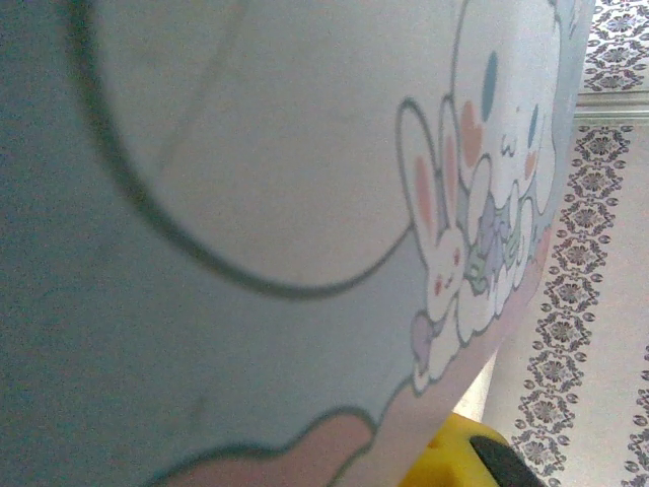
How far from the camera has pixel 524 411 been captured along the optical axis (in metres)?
0.59

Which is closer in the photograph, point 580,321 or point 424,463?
point 424,463

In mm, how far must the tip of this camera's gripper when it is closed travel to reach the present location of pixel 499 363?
620

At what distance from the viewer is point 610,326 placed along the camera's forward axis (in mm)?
563

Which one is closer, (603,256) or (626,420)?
(626,420)

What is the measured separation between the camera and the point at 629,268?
0.57 m

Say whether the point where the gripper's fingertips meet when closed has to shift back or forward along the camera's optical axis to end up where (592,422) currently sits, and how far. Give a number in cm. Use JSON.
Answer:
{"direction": "forward", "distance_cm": 45.3}

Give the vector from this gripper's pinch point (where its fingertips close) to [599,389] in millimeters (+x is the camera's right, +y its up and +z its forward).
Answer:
(394, -165, 458)

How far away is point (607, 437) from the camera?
0.54 metres

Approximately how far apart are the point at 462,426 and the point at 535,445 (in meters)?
0.64

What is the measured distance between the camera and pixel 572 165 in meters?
0.64

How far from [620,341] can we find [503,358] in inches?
6.12

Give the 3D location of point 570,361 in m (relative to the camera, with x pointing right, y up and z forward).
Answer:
(0.369, -0.168, 0.577)

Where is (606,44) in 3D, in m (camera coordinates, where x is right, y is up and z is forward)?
(0.383, 0.268, 0.523)

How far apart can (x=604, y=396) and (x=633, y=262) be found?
0.19 metres

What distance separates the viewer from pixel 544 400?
1.907 feet

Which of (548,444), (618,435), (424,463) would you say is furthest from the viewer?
(548,444)

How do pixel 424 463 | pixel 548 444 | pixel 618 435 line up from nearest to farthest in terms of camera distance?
pixel 424 463, pixel 618 435, pixel 548 444

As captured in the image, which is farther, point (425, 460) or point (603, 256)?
point (603, 256)

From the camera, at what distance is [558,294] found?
23.87 inches

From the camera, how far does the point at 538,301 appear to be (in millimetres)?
617

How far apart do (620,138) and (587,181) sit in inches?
3.12

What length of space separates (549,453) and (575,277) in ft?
0.85

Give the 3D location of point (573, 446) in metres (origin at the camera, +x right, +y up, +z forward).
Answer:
(0.357, -0.279, 0.551)

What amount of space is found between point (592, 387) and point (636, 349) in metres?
0.08

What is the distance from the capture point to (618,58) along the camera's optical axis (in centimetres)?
54.1
